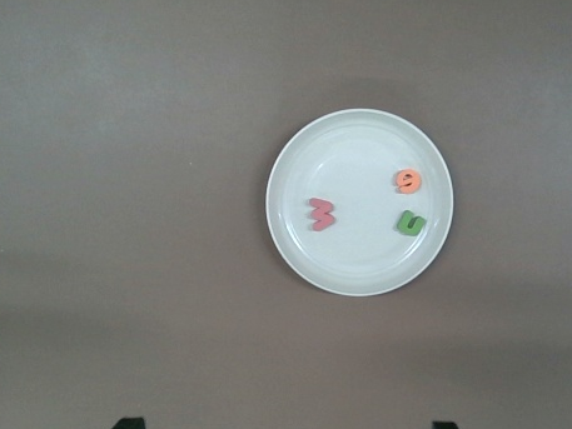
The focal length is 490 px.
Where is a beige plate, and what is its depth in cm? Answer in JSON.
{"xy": [359, 260], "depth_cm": 54.3}
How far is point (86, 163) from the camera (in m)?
0.53
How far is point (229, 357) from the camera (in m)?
0.57
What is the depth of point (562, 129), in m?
0.52
